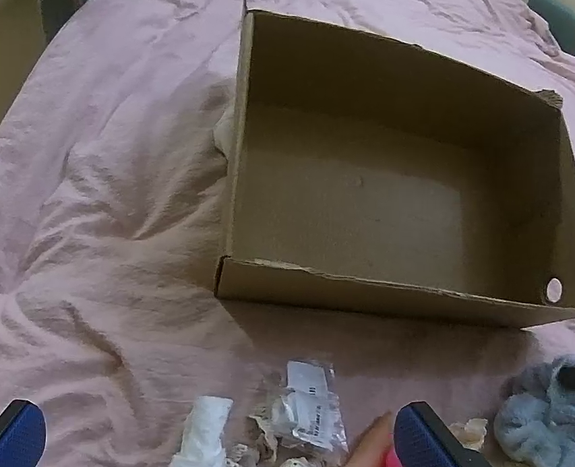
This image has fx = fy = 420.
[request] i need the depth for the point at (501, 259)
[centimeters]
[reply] about 35.8 centimeters
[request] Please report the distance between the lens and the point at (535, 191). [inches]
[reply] about 13.6 inches
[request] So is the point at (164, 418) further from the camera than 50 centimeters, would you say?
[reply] no
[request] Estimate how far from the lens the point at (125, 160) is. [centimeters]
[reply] about 34.5 centimeters
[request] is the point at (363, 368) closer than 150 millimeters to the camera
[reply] no
